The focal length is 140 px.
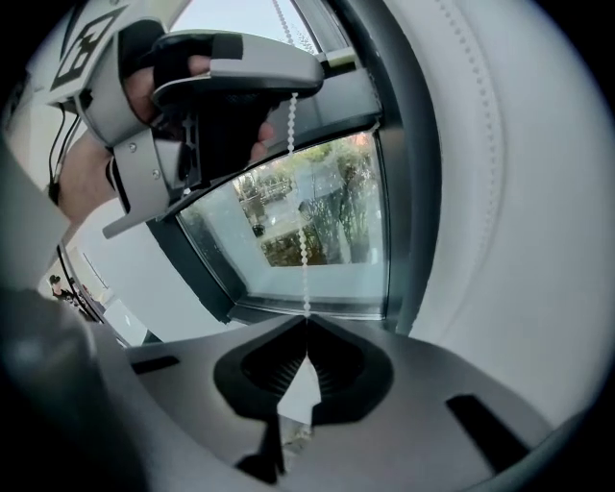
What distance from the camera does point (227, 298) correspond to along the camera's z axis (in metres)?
0.670

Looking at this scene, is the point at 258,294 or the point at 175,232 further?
the point at 258,294

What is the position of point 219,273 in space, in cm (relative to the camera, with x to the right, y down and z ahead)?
(-43.7, 15.1, 64.3)

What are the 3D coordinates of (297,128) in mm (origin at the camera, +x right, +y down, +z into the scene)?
(-15, -154, 165)

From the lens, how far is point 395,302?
0.269m

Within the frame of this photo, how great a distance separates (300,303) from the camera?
2.059 ft

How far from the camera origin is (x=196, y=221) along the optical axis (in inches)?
21.32

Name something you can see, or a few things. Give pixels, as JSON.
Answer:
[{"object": "bead chain", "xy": [300, 222]}]

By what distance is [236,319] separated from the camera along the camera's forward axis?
2.065 ft

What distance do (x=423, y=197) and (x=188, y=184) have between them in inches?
8.69

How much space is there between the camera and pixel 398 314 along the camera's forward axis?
9.15 inches

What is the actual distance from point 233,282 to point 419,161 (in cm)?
83.6

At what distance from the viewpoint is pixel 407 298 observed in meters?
0.194

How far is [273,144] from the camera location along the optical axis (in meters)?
0.185

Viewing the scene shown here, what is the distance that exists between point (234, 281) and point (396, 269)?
748 millimetres

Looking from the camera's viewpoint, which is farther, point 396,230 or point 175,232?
point 175,232

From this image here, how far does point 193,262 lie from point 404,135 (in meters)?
0.754

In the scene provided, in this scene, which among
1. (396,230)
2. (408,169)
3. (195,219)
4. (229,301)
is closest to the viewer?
(408,169)
